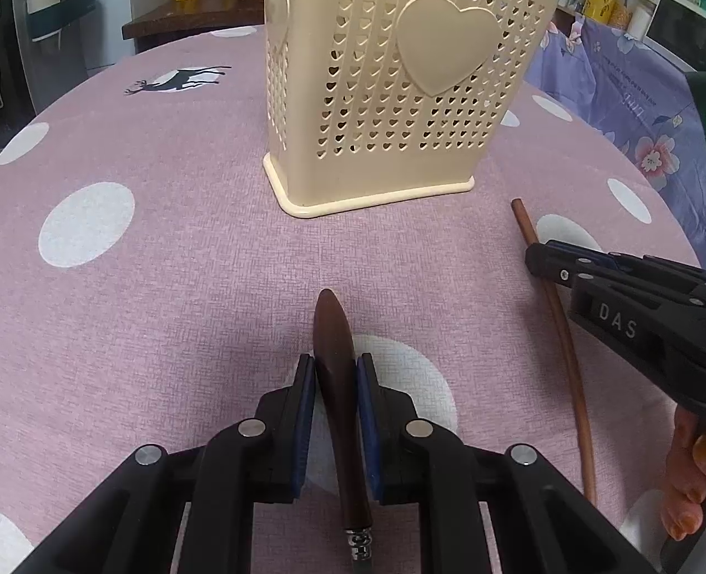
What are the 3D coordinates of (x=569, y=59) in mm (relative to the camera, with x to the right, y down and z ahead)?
(545, -552, 573)

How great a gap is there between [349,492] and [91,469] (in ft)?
0.327

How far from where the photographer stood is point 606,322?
0.309ft

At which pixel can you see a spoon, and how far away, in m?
(332, 343), 0.123 m

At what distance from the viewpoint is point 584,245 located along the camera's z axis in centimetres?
21.0

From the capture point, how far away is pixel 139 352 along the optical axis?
4.71 inches

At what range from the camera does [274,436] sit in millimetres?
76

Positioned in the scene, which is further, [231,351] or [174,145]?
[174,145]

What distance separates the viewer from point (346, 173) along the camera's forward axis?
164 millimetres

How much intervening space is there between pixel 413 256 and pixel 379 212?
3.3 cm

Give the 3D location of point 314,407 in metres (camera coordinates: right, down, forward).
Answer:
(-0.014, 0.045, 0.120)

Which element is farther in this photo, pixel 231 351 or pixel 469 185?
pixel 469 185

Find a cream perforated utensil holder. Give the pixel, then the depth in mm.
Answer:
(391, 100), 135 mm

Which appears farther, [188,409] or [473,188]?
[473,188]

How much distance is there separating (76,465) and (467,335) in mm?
180

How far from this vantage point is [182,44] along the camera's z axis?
332 millimetres

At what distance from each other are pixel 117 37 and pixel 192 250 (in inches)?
33.06

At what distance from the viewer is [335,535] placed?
0.315 feet

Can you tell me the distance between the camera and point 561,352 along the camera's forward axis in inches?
6.05
